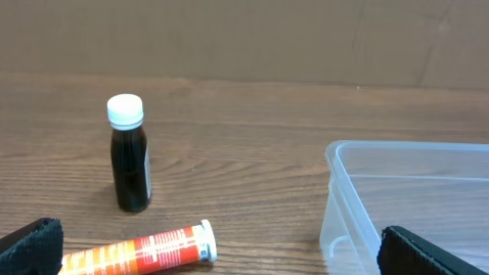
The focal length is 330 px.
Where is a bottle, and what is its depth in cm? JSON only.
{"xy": [129, 146], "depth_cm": 29.0}
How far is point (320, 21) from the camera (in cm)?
56.7
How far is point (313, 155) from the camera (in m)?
0.423
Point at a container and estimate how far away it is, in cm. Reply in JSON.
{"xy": [460, 191], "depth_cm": 29.4}
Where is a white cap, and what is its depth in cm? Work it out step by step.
Pixel: (124, 103)
Edges: (107, 112), (142, 112)
Apparent size = 142 - 107 = 35 px
Real size: about 2.9 cm
Distance = focal length * real size / apparent size = 330 * 2.9 / 35 = 27.3 cm
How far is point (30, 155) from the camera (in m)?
0.397
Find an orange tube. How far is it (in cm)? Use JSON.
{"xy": [99, 266], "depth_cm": 24.6}
